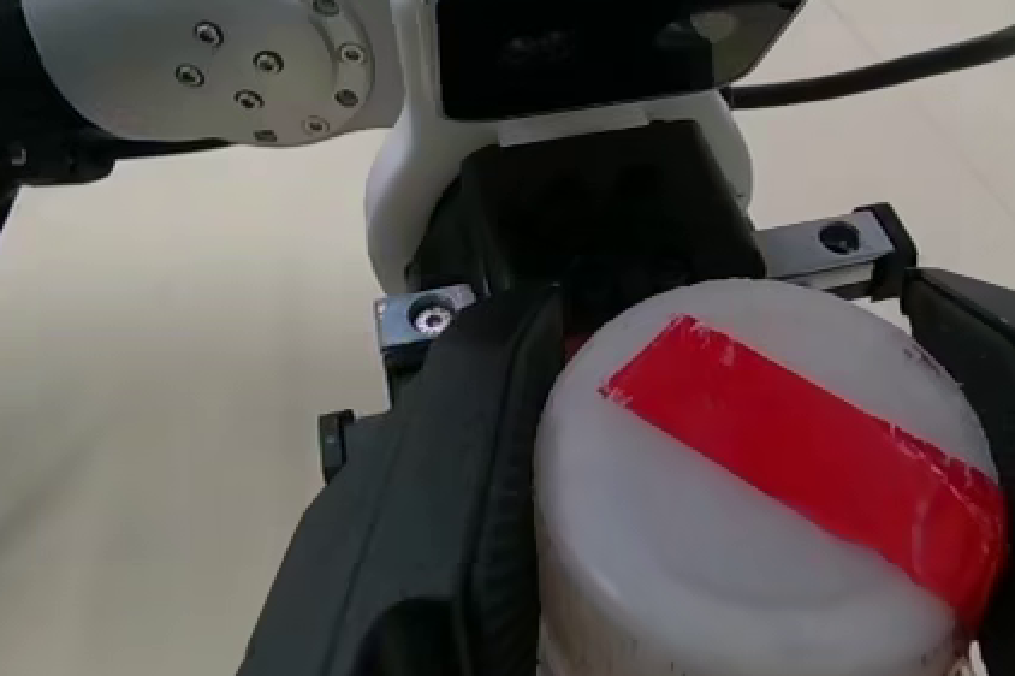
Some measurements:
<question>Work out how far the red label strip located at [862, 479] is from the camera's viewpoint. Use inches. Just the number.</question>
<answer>2.9</answer>
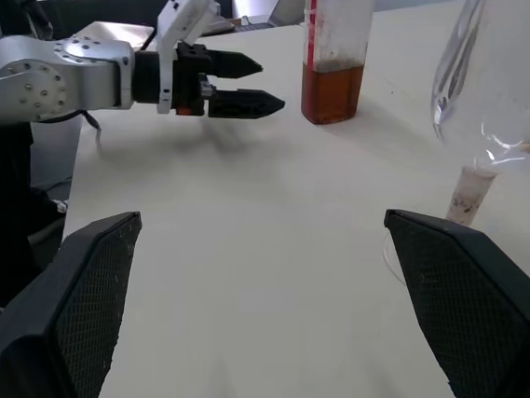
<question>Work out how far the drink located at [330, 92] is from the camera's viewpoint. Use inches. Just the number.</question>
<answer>15.1</answer>
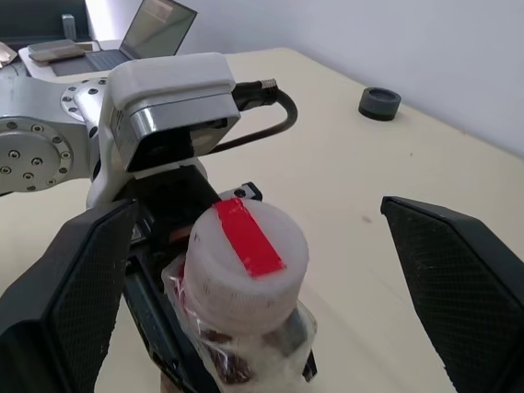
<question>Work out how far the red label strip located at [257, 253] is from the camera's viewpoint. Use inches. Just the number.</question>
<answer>4.4</answer>
